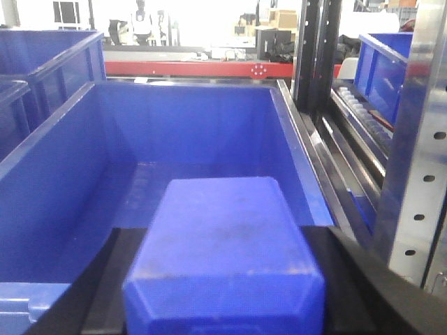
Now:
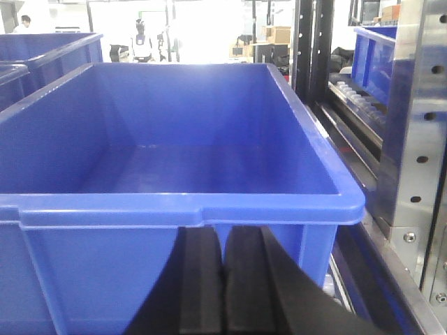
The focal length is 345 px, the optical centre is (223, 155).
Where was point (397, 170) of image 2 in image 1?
[394, 225]
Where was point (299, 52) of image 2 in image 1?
[304, 59]
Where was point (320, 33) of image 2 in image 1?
[325, 40]
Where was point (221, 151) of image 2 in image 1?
[222, 171]
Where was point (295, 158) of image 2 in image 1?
[295, 212]
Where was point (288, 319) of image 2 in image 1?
on the gripper
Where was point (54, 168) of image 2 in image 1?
[57, 202]
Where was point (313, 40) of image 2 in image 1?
[318, 45]
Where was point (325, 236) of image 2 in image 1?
hidden
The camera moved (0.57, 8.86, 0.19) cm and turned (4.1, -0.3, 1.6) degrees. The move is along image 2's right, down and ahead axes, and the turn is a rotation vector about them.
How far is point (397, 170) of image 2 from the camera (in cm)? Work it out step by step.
Match in image 1: (394, 225)
Lens distortion: small
With the camera's turn undone = (394, 225) rotated by (-4.1, 0.3, -1.6) degrees = (401, 246)
Shift in y = 246 - 170 = 76 px
Pixels from centre = 246 - 155 = 91 px
Depth = (focal length · move down - pixels from centre · move ahead) / shift = (345 · 8.86 - 91 · 0.19) / 76 = (3056.7 - 17.29) / 76 = 3039.41 / 76 = 40.0 cm
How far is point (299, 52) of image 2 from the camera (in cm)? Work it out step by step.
Match in image 1: (304, 59)
Lens distortion: small
With the camera's turn undone = (304, 59) rotated by (-4.1, 0.3, -1.6) degrees = (302, 83)
Shift in y = 83 - 52 = 31 px
Pixels from centre = 83 - 155 = -72 px
Depth = (focal length · move down - pixels from centre · move ahead) / shift = (345 · 8.86 - (-72) · 0.19) / 31 = (3056.7 - (-13.68)) / 31 = 3070.38 / 31 = 99.0 cm
